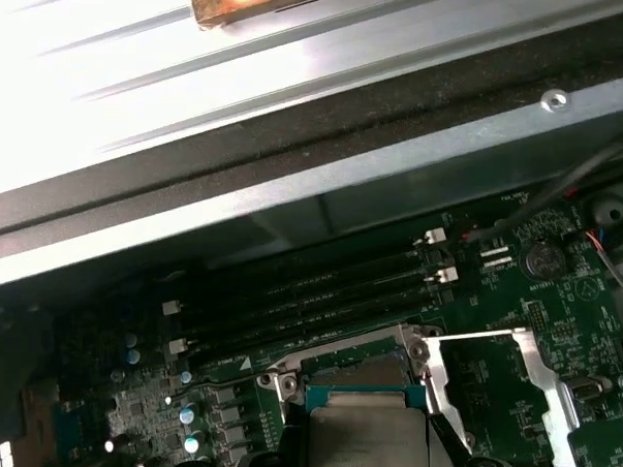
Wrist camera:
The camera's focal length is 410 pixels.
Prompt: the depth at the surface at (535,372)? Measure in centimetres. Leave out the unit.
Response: 16.3

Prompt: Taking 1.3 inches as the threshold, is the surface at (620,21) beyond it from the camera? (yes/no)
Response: Yes

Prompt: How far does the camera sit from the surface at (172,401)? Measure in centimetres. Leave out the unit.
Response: 22.4

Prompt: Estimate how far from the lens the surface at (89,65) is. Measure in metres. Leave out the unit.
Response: 0.280

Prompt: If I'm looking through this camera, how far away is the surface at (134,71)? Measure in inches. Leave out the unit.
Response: 10.9

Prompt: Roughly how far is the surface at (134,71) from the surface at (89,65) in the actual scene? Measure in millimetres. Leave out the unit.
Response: 34

